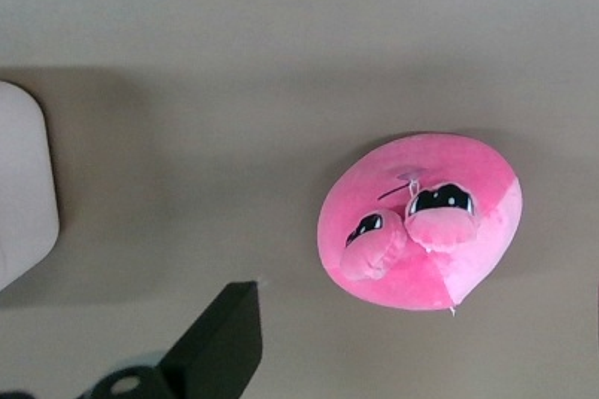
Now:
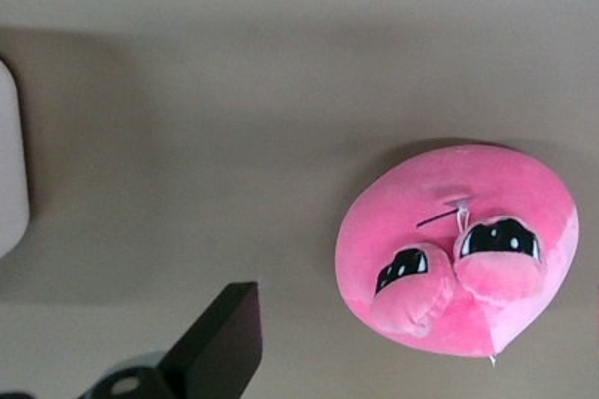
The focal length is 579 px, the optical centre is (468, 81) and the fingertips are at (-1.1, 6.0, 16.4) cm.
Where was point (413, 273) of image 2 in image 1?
[371, 230]
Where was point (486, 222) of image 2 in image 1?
[431, 188]
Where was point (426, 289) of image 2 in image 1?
[381, 240]
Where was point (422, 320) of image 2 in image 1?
[378, 264]
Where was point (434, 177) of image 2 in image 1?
[392, 160]
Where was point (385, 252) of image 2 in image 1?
[352, 221]
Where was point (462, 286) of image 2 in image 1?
[412, 239]
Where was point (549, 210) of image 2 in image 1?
[489, 179]
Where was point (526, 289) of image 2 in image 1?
[461, 235]
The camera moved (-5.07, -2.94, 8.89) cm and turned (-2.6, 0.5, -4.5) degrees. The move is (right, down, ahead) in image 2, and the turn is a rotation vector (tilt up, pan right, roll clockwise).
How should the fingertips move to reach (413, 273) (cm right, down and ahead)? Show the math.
Same point in image 1: (371, 230)
Lens distortion: small
With the camera's turn undone = (371, 230) rotated by (2.6, -0.5, 4.5) degrees = (357, 194)
Disparity in y = 194 - 273 = -79 px
Pixels from centre = 194 - 81 = 113 px
Depth = (focal length * move down - pixels from centre * move ahead) / disparity = (579 * (-2.94) - 113 * 8.89) / (-79) = (-1702.26 - 1004.57) / (-79) = -2706.83 / (-79) = 34.3 cm
Right of the camera = (x - centre x) * depth / focal length = (413 - 468) * 34.3 / 579 = -3.3 cm
Down from the camera = (y - centre y) * depth / focal length = (273 - 81) * 34.3 / 579 = 11.4 cm
Offset = (right, down, depth) - fingertips = (-3.3, 11.4, 34.3) - (-1.1, 6.0, 16.4) = (-2.2, 5.4, 17.9) cm
Between the fingers? no
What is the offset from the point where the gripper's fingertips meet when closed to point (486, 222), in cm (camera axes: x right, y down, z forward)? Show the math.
Same point in image 1: (431, 188)
Lens distortion: small
With the camera's turn undone = (431, 188) rotated by (2.6, -0.5, 4.5) degrees = (419, 158)
Disparity in x = 419 - 486 = -67 px
Pixels from centre = 419 - 468 = -49 px
Depth = (focal length * move right - pixels from centre * move ahead) / disparity = (579 * (-5.07) - (-49) * 8.89) / (-67) = (-2935.53 - (-435.61)) / (-67) = -2499.92 / (-67) = 37.3 cm
Right of the camera = (x - centre x) * depth / focal length = (486 - 468) * 37.3 / 579 = 1.2 cm
Down from the camera = (y - centre y) * depth / focal length = (222 - 81) * 37.3 / 579 = 9.1 cm
Offset = (right, down, depth) - fingertips = (1.2, 9.1, 37.3) - (-1.1, 6.0, 16.4) = (2.3, 3.1, 20.9) cm
Between the fingers? no
